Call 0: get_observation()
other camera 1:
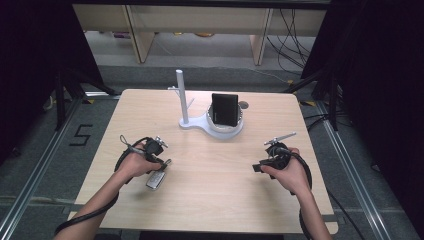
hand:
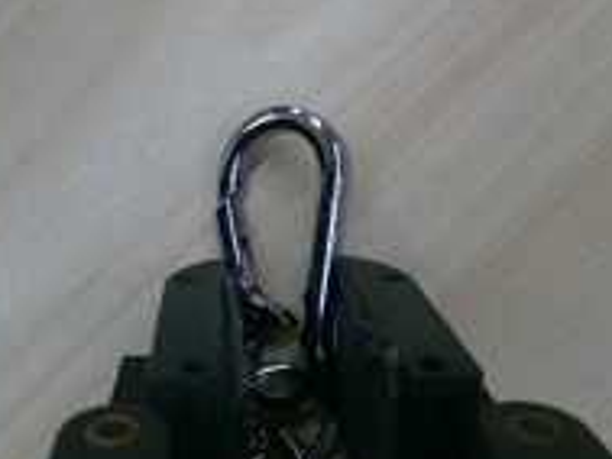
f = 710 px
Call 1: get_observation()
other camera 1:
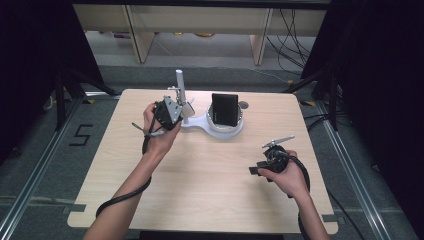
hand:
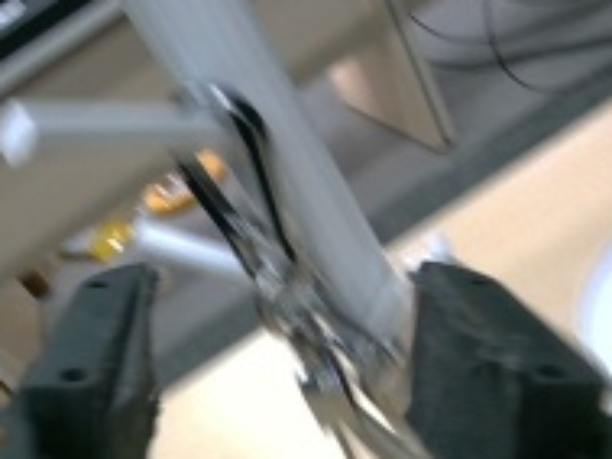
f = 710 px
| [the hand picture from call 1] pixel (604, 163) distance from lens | 0.386 m. |
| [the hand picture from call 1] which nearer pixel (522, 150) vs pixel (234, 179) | Pixel (234, 179). |
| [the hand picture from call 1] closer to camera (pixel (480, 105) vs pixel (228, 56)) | Pixel (228, 56). |
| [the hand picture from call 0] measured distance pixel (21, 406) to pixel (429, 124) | 0.078 m. |
